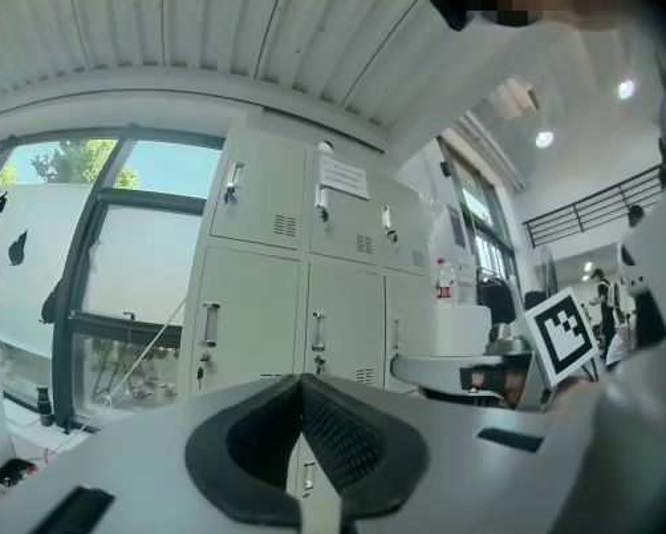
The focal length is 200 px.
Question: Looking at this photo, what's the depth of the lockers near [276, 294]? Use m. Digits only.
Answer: 0.519

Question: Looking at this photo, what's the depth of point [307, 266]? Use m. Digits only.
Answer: 0.586

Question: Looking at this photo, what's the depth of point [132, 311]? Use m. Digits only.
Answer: 0.778

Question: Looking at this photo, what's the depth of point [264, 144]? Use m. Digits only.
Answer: 0.630

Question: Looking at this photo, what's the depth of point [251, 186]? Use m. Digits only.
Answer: 0.564

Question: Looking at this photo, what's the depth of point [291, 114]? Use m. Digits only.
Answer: 1.370

